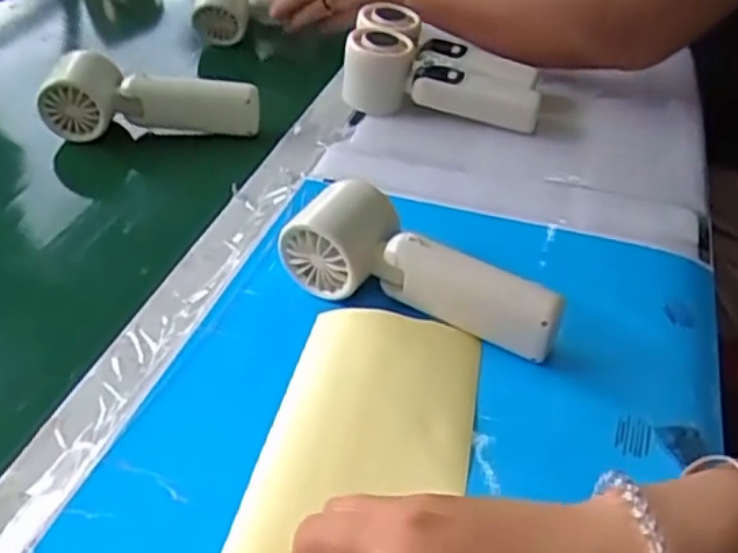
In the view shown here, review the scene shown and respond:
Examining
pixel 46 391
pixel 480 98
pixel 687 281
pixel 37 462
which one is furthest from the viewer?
pixel 480 98

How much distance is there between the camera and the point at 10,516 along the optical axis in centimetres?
36.3

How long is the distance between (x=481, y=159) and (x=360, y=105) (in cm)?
11.8

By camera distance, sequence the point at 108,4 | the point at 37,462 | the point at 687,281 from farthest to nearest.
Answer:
the point at 108,4 → the point at 687,281 → the point at 37,462

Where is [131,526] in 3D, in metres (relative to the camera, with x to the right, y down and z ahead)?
(-0.104, 0.110, 0.346)

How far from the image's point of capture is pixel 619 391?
1.348 feet

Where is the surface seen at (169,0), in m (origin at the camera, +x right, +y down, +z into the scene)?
(-0.340, -0.471, 1.339)

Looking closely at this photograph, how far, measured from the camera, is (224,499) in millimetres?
363

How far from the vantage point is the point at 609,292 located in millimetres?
482

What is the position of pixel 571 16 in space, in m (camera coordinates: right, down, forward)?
(0.180, -0.231, 0.676)

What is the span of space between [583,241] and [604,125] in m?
0.170

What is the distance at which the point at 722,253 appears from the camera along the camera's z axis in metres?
0.781

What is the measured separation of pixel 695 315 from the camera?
1.519 feet

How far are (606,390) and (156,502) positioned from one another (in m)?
0.235

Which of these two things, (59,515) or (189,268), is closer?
(59,515)

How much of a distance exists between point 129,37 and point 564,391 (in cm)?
119.4

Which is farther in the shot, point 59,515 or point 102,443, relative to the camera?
point 102,443

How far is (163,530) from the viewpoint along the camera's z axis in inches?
13.64

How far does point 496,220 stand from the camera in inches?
21.02

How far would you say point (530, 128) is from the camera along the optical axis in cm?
63.6

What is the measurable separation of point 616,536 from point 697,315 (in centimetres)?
23.5

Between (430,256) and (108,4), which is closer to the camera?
(430,256)

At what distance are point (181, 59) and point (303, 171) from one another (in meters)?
0.937
